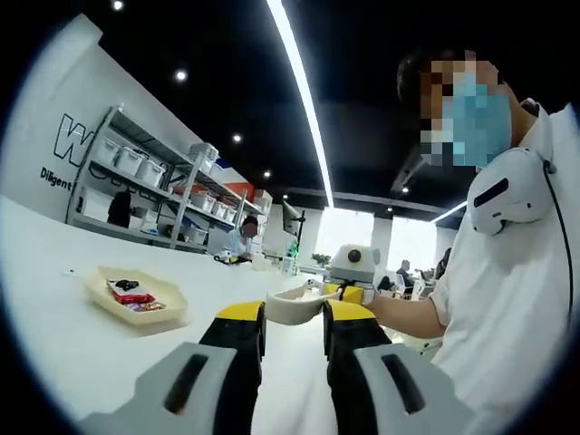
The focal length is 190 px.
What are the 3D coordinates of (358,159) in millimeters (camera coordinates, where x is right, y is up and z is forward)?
(1294, 1155, 3585)

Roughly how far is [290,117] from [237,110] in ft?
2.784

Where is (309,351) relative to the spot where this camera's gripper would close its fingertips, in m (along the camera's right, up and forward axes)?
(0.028, -0.174, 0.140)

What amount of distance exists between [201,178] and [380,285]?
5.209m

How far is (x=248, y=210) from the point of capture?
454.1 cm

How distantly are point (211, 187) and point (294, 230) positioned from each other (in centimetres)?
192.2

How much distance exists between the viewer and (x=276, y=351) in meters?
0.248

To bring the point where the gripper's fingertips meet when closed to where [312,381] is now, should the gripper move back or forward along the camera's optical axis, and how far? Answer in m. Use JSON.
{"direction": "forward", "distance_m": 0.050}

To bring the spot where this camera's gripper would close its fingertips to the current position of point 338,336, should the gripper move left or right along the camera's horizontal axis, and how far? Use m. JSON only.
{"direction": "right", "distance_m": 0.021}

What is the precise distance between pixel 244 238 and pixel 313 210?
159.81 inches

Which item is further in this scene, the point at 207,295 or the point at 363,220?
the point at 363,220

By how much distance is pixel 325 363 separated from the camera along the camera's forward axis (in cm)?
22.5

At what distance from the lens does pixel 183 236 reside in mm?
2504

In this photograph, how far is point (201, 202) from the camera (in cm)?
279.2

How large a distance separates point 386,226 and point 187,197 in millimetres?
5485

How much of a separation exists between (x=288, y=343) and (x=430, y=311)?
0.305 meters

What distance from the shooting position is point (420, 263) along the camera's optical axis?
4.827 m

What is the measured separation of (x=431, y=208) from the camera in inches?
172.60

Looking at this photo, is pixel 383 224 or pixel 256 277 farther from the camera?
pixel 383 224

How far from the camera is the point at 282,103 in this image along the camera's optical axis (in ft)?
7.873

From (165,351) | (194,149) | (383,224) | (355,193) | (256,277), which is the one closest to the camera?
(165,351)

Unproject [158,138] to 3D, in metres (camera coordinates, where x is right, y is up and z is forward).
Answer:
(-1.573, 0.916, 1.663)

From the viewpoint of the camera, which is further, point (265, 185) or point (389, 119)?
point (265, 185)

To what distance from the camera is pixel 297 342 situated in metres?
0.295

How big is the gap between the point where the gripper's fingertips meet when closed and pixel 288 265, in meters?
1.226

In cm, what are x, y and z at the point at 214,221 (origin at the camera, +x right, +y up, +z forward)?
(-156.8, -8.2, 354.1)

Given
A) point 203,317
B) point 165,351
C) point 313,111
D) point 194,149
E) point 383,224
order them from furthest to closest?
point 383,224
point 194,149
point 313,111
point 203,317
point 165,351
